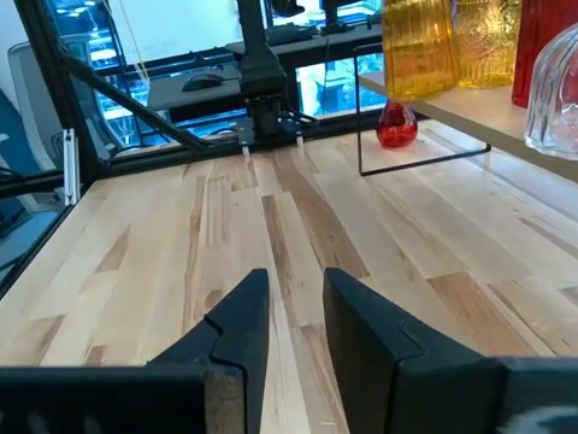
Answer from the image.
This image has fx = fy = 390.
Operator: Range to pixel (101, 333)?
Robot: It's roughly 355 mm from the lens.
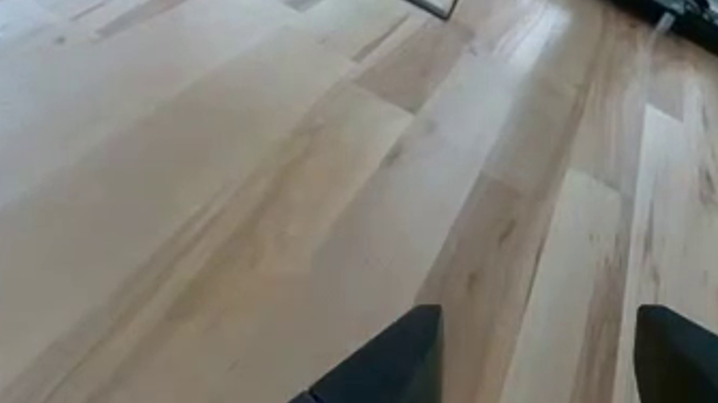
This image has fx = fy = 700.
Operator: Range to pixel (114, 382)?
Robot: It's roughly 213 mm from the lens.
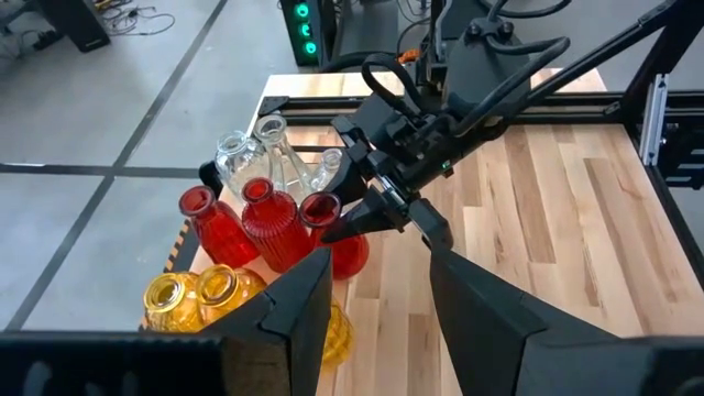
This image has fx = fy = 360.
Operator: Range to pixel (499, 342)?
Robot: It's roughly 67 mm from the lens.
